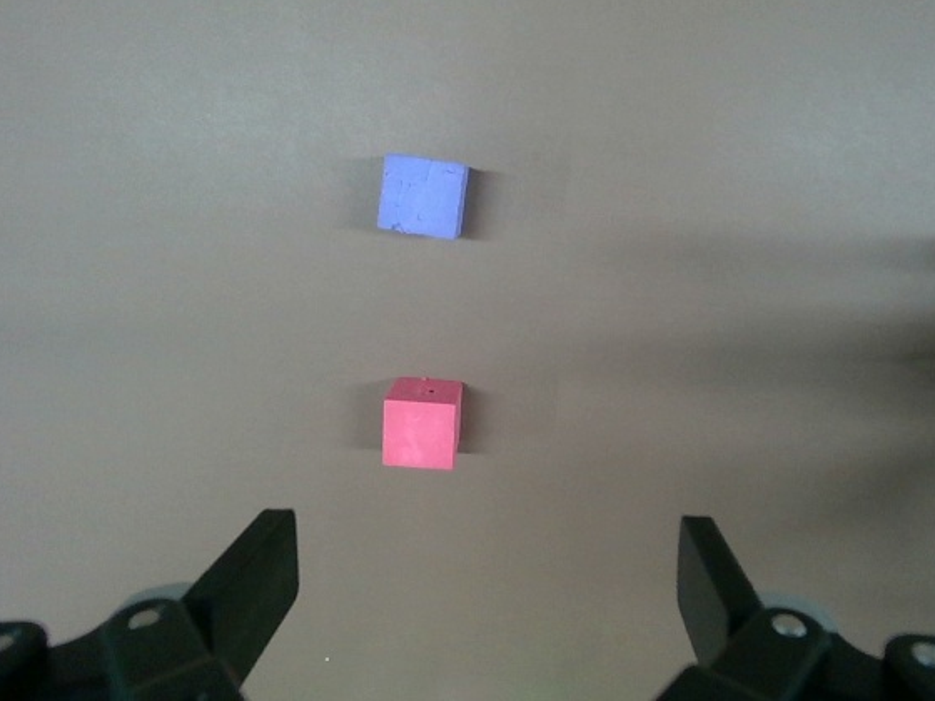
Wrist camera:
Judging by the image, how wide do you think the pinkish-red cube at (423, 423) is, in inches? 2.6 in.
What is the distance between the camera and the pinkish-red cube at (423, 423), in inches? 21.3 in.
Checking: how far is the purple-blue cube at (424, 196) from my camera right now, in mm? 502 mm.
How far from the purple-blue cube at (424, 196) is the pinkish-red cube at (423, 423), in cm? 18.7 cm.
